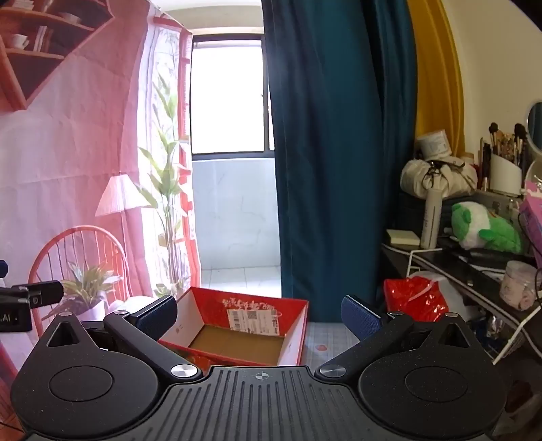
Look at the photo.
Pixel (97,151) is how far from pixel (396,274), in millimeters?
around 793 millimeters
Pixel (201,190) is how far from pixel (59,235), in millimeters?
around 1466 millimeters
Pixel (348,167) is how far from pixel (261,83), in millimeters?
around 1719 millimeters
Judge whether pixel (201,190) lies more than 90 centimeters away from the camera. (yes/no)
yes
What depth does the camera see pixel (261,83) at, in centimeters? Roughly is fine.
around 180 centimeters
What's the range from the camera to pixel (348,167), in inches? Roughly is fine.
around 19 inches
